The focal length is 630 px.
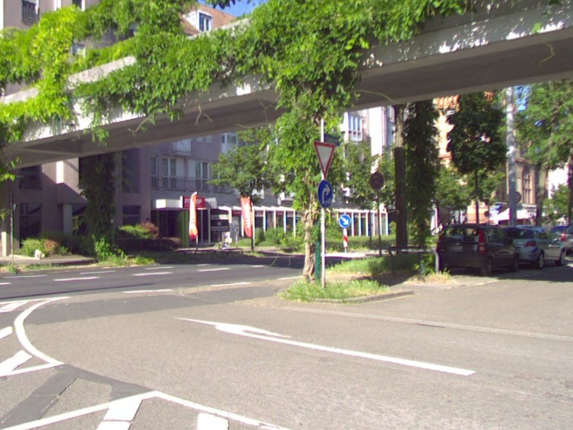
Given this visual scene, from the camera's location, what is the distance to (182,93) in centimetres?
1640

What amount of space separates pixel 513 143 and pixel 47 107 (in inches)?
859

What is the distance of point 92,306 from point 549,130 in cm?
3270

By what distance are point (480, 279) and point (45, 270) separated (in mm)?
15319

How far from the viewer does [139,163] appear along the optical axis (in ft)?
128

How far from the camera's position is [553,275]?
22.3m

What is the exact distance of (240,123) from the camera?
20438mm

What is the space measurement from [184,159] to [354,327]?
36.2 metres

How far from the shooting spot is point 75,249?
30519 millimetres

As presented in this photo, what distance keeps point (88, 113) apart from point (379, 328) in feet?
41.9

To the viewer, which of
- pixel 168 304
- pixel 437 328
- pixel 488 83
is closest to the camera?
pixel 437 328

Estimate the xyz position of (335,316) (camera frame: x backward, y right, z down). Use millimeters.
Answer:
(-11242, 799, 1704)

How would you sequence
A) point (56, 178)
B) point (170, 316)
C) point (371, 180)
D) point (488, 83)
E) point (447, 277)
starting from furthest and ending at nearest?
point (56, 178) > point (371, 180) > point (447, 277) > point (488, 83) > point (170, 316)

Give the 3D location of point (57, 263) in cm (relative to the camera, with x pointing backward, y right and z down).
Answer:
(-2803, -1059, 219)

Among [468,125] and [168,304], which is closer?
[168,304]

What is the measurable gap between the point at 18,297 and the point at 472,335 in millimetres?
8952

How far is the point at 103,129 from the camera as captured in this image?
1927 centimetres

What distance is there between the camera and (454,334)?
31.3 ft

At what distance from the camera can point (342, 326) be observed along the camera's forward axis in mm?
9976

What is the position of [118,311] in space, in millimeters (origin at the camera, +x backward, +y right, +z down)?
(-10751, -2945, 1655)

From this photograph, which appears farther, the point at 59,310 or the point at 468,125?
the point at 468,125

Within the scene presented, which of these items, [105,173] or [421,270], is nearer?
[421,270]

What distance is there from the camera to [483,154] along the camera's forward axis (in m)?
26.4
